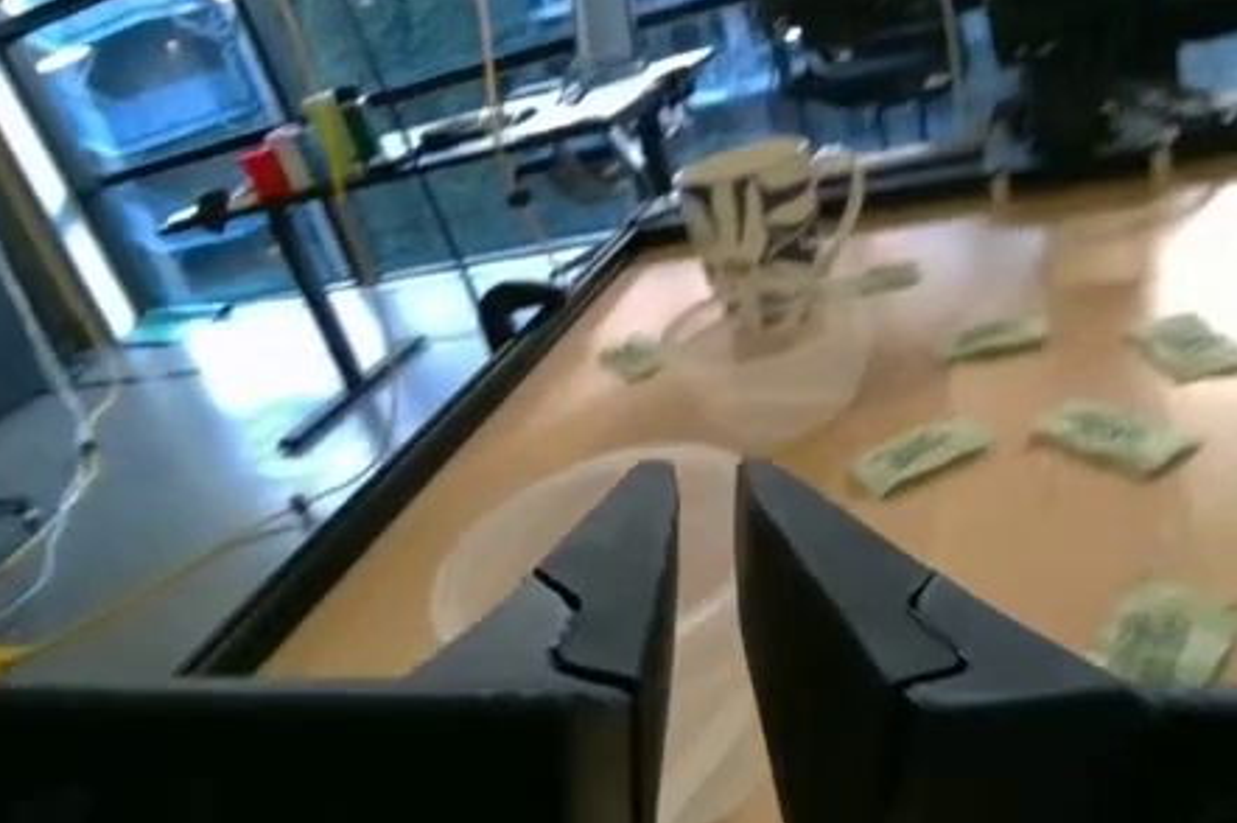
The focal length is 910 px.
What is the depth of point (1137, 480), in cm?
35.5
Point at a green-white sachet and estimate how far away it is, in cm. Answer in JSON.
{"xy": [1092, 429], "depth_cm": 39.2}
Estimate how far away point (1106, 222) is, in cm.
58.6
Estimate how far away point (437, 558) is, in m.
0.453
